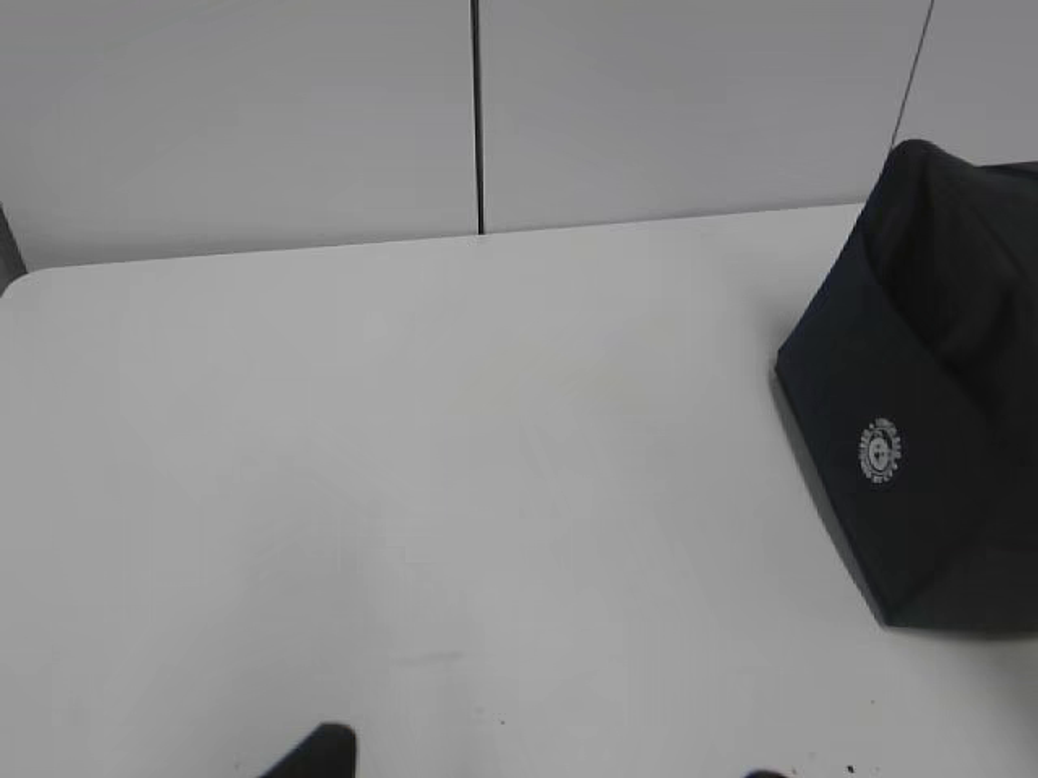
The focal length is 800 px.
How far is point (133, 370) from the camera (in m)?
0.579
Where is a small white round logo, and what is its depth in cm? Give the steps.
Location: (879, 453)
Endpoints: (880, 418), (880, 483)
Apparent size = 483 − 418 = 65 px
Physical size ≈ 3.3 cm
Distance from the camera = focal length × physical size ÷ apparent size = 800 × 3.3 ÷ 65 = 40.6 cm
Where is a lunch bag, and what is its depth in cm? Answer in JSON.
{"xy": [941, 406], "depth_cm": 37.6}
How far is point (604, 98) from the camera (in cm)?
65.0
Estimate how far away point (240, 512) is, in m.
0.480
